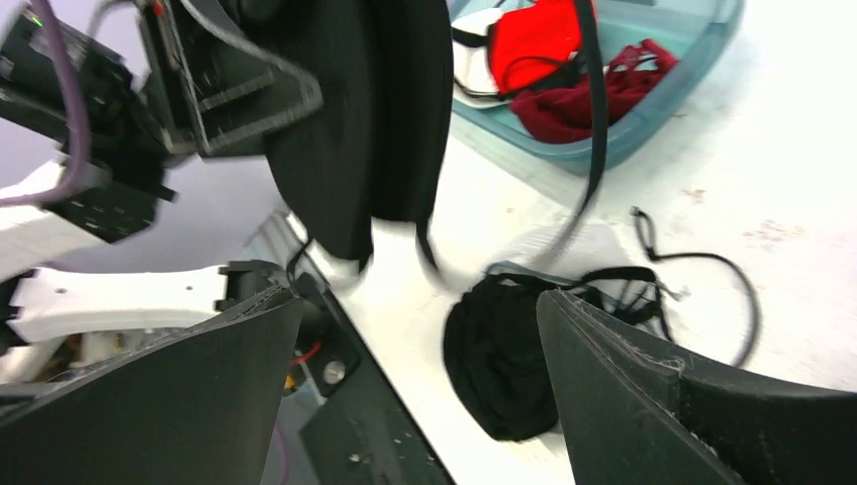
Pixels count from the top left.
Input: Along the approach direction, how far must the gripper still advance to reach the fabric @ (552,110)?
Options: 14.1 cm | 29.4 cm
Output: 29.4 cm
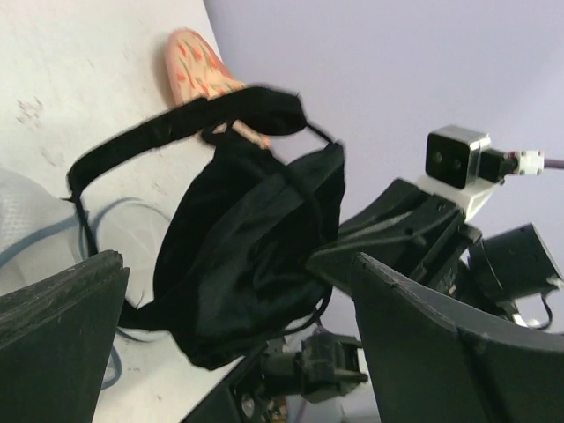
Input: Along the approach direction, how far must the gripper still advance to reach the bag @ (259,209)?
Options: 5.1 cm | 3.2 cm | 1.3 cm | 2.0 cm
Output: 5.1 cm
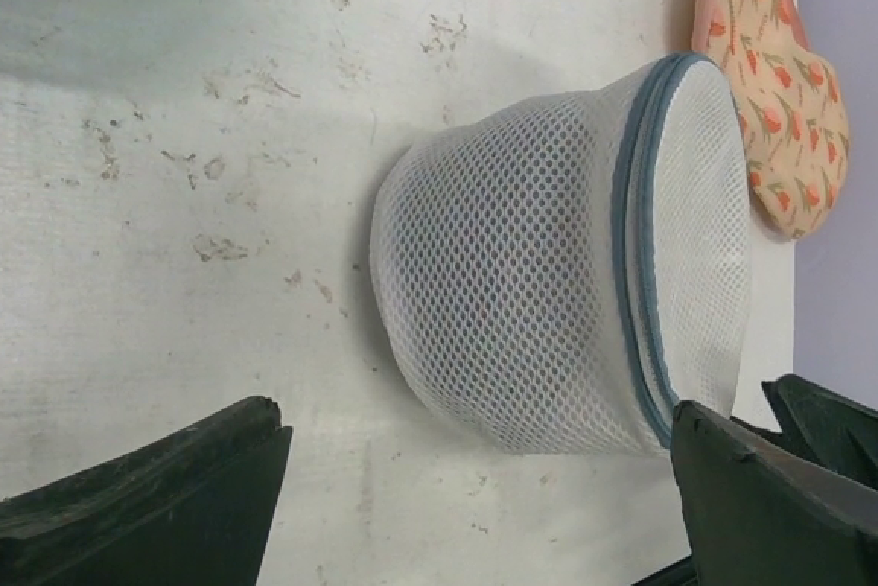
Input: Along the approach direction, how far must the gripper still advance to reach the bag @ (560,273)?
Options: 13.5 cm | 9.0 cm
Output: 9.0 cm
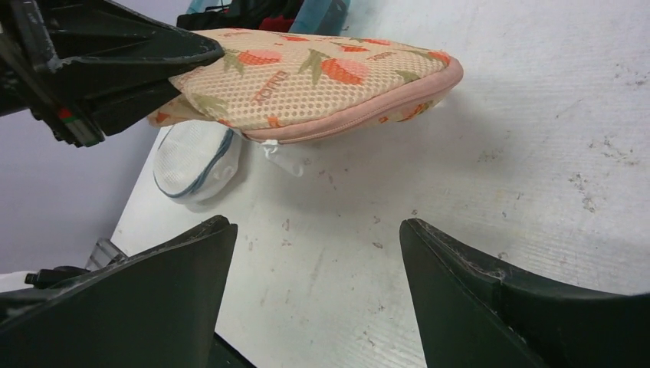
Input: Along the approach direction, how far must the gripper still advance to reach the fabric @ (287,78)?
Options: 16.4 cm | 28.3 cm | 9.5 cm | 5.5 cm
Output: 5.5 cm
